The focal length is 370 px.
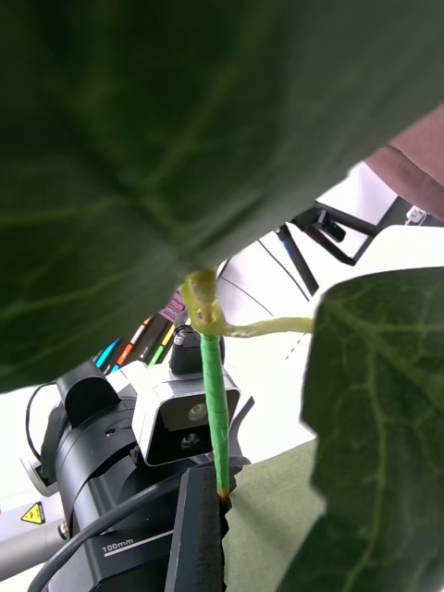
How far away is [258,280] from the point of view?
2.404 metres

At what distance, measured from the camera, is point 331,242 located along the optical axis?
4.026 ft

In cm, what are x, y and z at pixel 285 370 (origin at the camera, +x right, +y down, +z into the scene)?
(17.0, 18.3, 90.7)

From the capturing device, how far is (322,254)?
2247 millimetres

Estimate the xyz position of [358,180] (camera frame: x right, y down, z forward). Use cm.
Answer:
(96.8, -80.0, 248.4)

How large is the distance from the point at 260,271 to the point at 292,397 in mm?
1570

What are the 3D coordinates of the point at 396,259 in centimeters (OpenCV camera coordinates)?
(43.1, -9.1, 87.1)

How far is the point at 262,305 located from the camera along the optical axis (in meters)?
2.438

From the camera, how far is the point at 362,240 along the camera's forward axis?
7.441 feet

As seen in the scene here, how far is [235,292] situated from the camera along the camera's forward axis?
240.2 centimetres

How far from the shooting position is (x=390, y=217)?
2.460 m

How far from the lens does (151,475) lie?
199 mm

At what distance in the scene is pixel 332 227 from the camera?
3.723 feet
